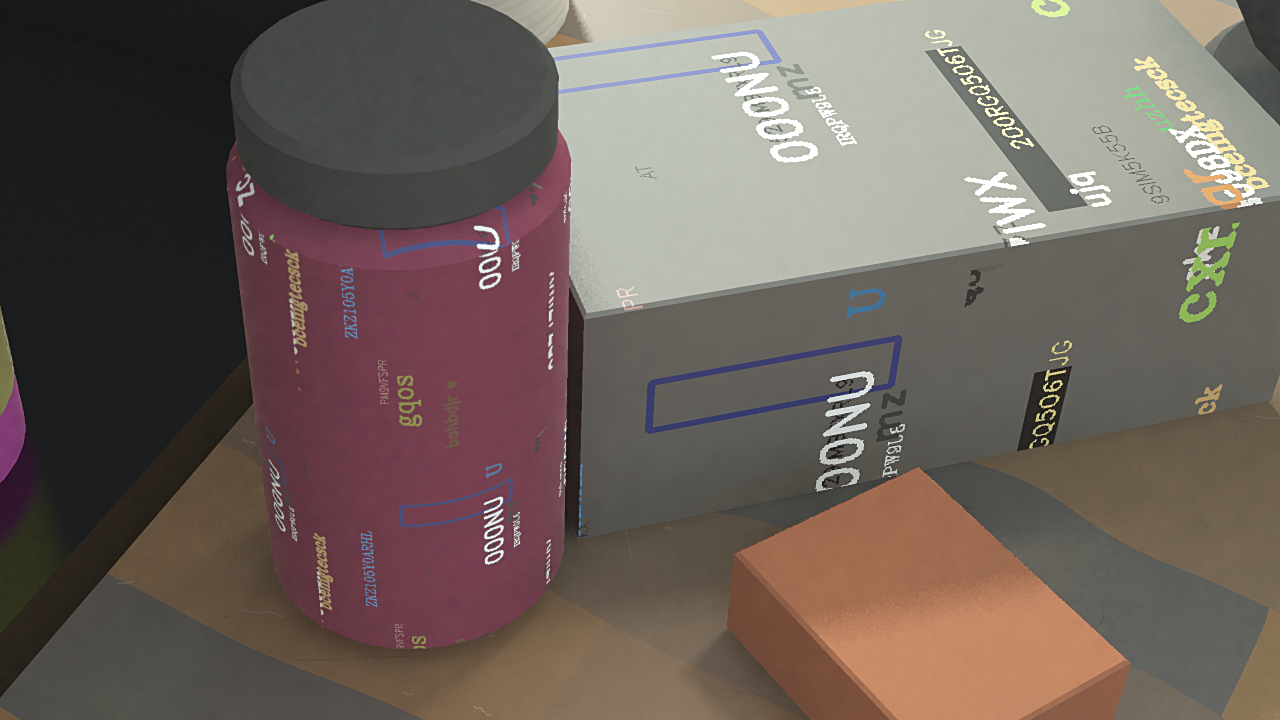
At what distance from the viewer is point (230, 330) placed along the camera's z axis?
454mm

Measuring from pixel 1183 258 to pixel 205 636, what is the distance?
22.2 centimetres

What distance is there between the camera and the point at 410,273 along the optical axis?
33.3cm

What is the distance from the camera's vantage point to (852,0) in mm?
604

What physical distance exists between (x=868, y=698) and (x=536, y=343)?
91 mm

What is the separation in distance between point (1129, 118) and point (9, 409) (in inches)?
9.95

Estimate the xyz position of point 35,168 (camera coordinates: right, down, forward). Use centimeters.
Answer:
(-15.2, -4.8, 49.8)

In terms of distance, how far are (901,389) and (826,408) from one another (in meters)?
0.017

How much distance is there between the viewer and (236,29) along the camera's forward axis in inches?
20.35

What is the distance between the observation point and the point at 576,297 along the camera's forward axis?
39.2 cm

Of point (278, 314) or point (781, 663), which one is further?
point (781, 663)

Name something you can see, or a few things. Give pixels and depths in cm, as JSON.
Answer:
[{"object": "box", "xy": [902, 246], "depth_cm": 40.7}]

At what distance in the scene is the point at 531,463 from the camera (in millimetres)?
379

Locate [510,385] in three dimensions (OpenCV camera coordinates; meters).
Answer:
(-0.024, 0.005, 0.360)

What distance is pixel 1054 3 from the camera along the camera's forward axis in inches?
19.04

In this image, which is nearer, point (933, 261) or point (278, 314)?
point (278, 314)

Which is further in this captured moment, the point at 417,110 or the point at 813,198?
the point at 813,198

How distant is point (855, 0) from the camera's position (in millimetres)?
604
